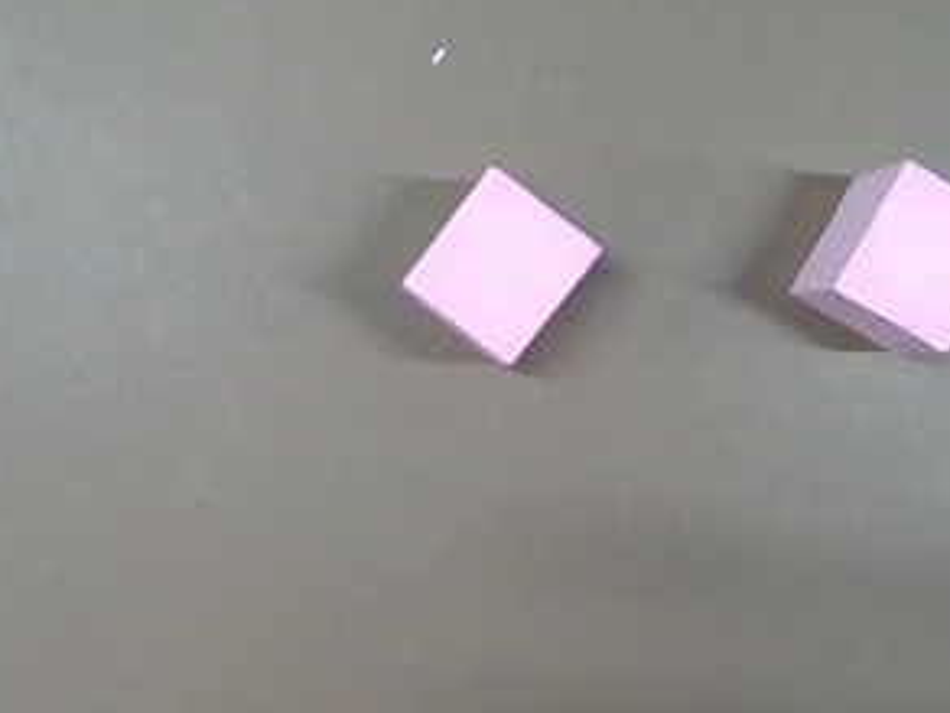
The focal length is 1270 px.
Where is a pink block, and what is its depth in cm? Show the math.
Location: (502, 265)
Endpoints: (453, 328), (544, 210)
Apparent span = sqrt((544 - 453)^2 + (328 - 210)^2) = 149 px
Actual span: about 6.3 cm
Distance from the camera = focal length * actual span / apparent span = 1270 * 6.3 / 149 = 53.7 cm
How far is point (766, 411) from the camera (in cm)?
61.5
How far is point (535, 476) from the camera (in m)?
0.617
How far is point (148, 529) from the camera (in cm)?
61.6
